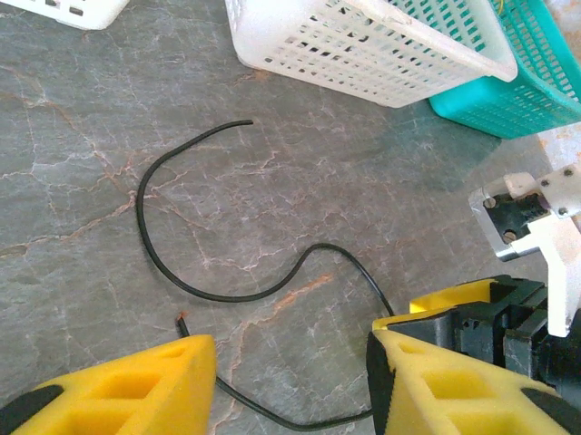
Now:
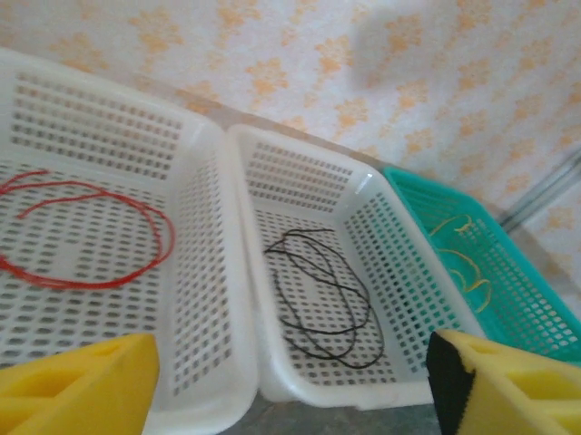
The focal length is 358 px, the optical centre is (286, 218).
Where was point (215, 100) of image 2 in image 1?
out of view
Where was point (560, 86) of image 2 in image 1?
out of view
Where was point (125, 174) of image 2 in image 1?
out of view
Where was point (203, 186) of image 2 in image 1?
out of view
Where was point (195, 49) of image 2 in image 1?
out of view
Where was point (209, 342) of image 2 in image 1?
out of view
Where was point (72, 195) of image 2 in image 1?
out of view
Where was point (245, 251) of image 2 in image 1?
out of view
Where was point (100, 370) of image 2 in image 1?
on the gripper
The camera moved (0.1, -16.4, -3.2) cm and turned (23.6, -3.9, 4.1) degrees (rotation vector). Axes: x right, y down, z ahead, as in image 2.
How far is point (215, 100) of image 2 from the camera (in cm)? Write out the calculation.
Same point in image 1: out of view, so can't triangulate
Depth by eye ≈ 48.1 cm
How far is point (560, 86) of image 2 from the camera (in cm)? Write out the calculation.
Same point in image 1: out of view, so can't triangulate
Depth by eye ≈ 57.5 cm
